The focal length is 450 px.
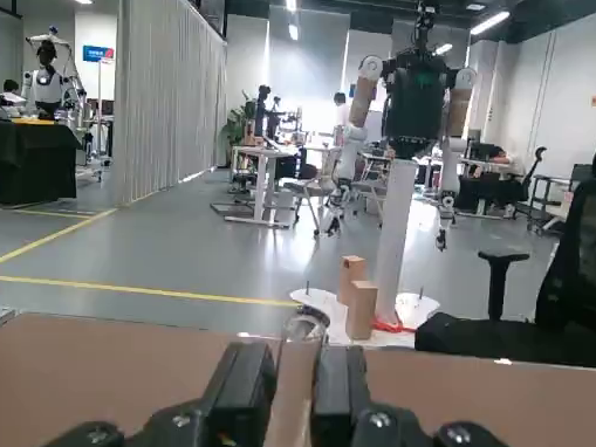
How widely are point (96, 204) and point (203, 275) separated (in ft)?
7.478

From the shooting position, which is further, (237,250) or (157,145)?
(157,145)

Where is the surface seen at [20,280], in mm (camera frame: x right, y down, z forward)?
(-1553, 319, 2617)

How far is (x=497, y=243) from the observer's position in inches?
187.50

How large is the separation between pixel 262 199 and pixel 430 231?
1957 mm

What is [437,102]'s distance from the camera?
1895 millimetres

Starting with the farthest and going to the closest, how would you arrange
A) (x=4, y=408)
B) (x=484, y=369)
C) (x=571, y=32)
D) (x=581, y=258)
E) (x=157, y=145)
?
1. (x=571, y=32)
2. (x=157, y=145)
3. (x=581, y=258)
4. (x=484, y=369)
5. (x=4, y=408)

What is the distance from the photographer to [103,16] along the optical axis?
6.626 m

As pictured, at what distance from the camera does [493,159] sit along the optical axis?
6303mm

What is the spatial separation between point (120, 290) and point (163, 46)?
362.3 cm

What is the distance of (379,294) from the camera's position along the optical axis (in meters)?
2.155

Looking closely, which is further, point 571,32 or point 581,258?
point 571,32

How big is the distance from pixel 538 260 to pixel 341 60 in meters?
3.984

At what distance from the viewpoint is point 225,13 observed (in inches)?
267.05

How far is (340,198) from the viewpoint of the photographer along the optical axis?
6.909 feet

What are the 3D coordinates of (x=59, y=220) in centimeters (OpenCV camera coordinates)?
(-202.0, -2.5, 394.6)

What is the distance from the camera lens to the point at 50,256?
3.053 m

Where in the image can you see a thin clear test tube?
(299, 344)
